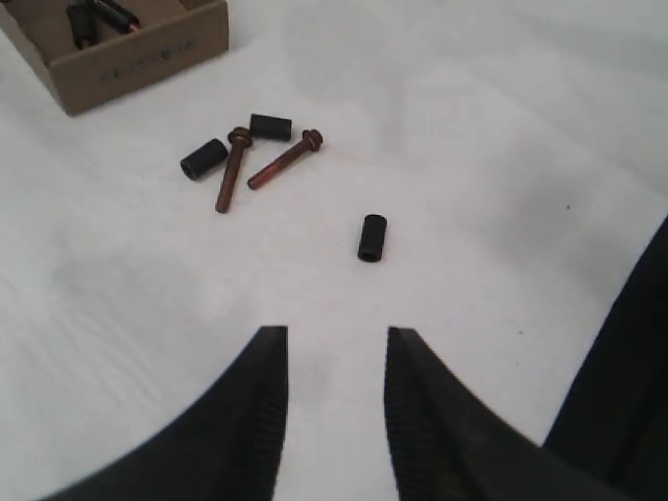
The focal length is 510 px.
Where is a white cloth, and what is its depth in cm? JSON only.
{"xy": [499, 127], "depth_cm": 46.4}
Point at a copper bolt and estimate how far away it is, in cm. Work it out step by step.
Pixel: (311, 138)
Opposite edges: (255, 189), (320, 132)
Size in the image = √((320 - 255)² + (189 - 132)²) = 86 px
Real size ≈ 7.1 cm
Distance = focal length · real size / size in the image = 510 · 7.1 / 86 = 42.1 cm
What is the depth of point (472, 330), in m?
0.362
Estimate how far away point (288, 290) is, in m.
0.357
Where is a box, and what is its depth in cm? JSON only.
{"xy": [184, 31], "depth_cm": 41.1}
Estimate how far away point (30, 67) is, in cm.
40.8
